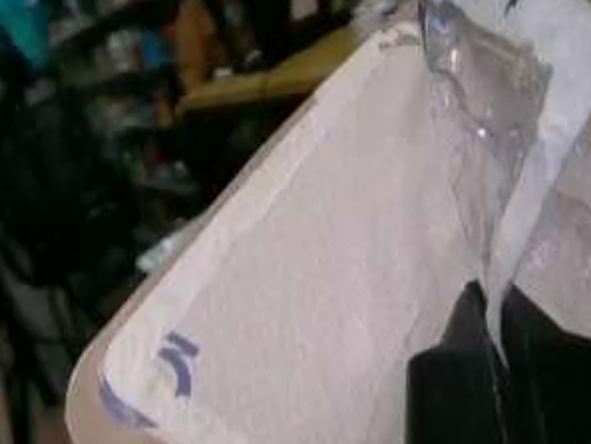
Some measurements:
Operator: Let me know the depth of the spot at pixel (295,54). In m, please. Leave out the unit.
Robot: 2.09
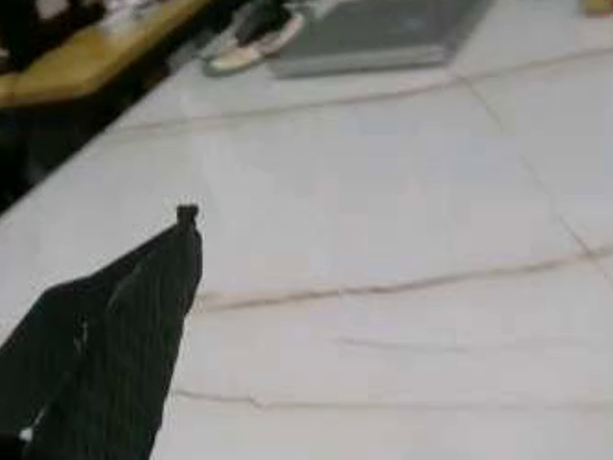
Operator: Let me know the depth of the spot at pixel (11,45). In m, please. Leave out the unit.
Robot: 1.88
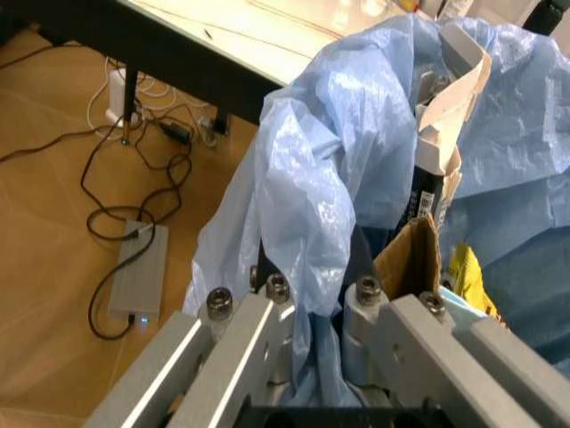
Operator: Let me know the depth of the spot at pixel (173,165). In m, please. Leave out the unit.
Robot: 1.21
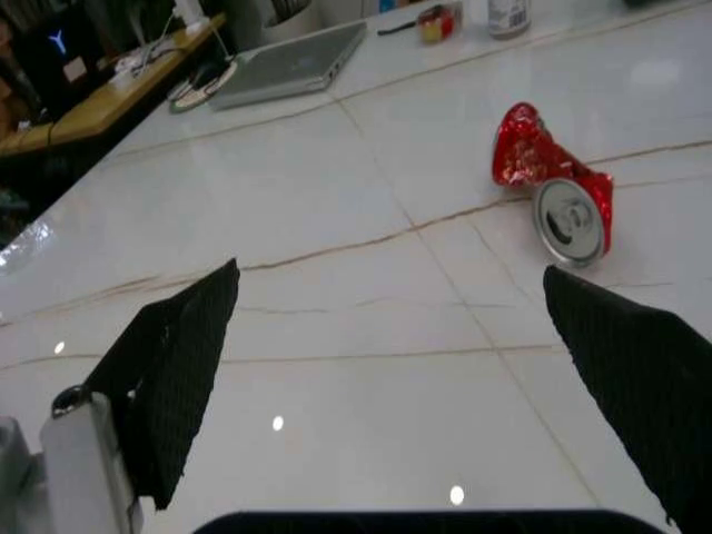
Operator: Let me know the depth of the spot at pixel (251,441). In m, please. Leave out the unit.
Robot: 0.27
